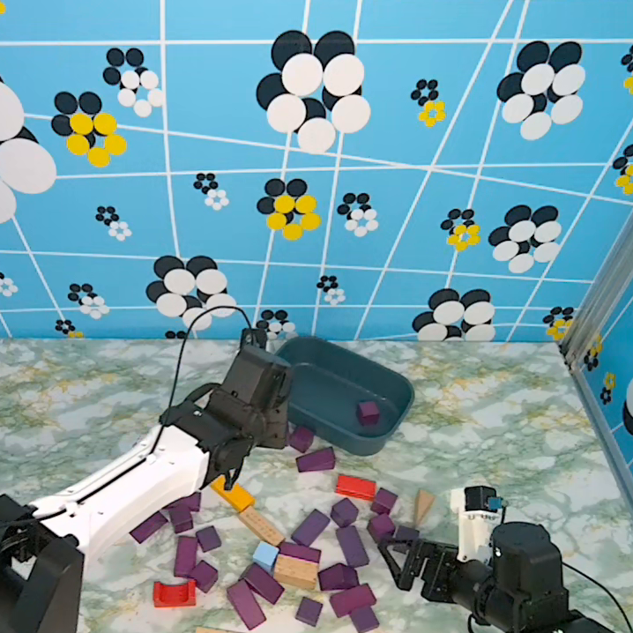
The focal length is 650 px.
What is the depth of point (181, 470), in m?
0.600
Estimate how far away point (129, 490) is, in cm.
57.2
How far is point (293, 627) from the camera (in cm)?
89.8
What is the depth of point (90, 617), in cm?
90.3
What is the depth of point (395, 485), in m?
1.041
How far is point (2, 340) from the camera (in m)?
1.244
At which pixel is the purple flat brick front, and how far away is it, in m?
(343, 601), 0.917 m
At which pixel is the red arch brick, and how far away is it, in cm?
(164, 596), 89.8 cm
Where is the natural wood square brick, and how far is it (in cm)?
(289, 571), 91.8 cm
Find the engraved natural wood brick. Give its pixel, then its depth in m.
(257, 525), 0.980 m
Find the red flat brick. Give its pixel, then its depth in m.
(362, 488), 1.014 m
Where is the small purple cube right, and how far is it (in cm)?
(363, 619), 89.4 cm
